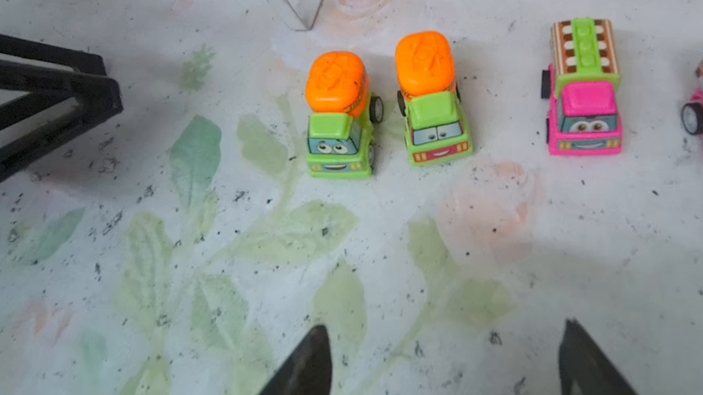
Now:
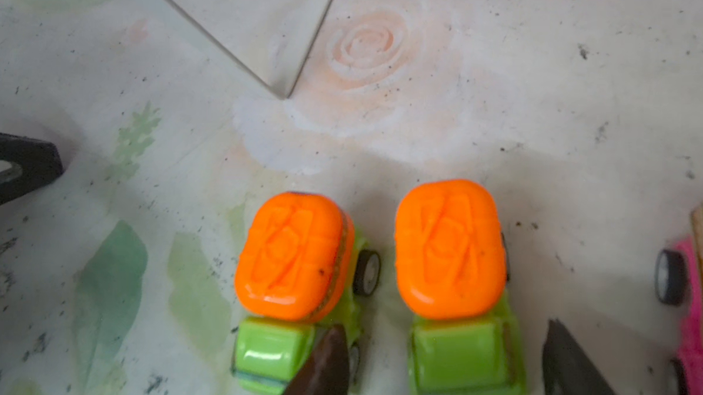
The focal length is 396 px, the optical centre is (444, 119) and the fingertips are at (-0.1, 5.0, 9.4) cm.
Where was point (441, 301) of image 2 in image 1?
[422, 81]
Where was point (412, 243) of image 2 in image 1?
[405, 57]
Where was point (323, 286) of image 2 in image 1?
[356, 92]
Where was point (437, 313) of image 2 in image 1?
[420, 89]
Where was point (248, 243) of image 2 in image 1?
[311, 77]
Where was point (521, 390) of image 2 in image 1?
[469, 138]
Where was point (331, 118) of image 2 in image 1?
[342, 38]
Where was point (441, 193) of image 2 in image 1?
[419, 36]
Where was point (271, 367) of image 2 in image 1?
[329, 136]
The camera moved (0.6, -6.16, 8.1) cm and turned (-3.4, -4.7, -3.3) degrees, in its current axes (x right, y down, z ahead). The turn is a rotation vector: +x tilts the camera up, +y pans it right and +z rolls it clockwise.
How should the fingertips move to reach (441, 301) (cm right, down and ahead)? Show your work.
Same point in image 1: (422, 81)
Lens distortion: small
Corrected for the turn = (422, 81) rotated by (3.4, 4.7, 3.3) degrees = (457, 57)
Shift in y = 57 - 301 = -244 px
Pixels from centre = 57 - 119 = -62 px
Depth = (focal length × move down - pixels from centre × move ahead) / shift = (396 × (-6.16) - (-62) × 8.1) / (-244) = (-2439.36 - (-502.2)) / (-244) = -1937.16 / (-244) = 7.9 cm
Right of the camera ≈ -0.1 cm
Down from the camera ≈ 3.4 cm
From the fingertips = (right, down, depth) - fingertips = (-0.1, 3.4, 7.9) - (-0.1, 5.0, 9.4) = (0.0, -1.6, -1.5) cm
Is that point where the fingertips would close? no
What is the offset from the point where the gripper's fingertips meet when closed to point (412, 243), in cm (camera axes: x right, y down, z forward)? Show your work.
Same point in image 1: (405, 57)
Lens distortion: small
Corrected for the turn = (405, 57) rotated by (3.4, 4.7, 3.3) degrees = (442, 32)
Shift in y = 32 - 243 = -211 px
Pixels from centre = 32 - 119 = -87 px
Depth = (focal length × move down - pixels from centre × move ahead) / shift = (396 × (-6.16) - (-87) × 8.1) / (-211) = (-2439.36 - (-704.7)) / (-211) = -1734.66 / (-211) = 8.2 cm
Right of the camera ≈ -0.7 cm
Down from the camera ≈ 2.4 cm
From the fingertips = (right, down, depth) - fingertips = (-0.7, 2.4, 8.2) - (-0.1, 5.0, 9.4) = (-0.6, -2.6, -1.2) cm
Is that point where the fingertips would close? no
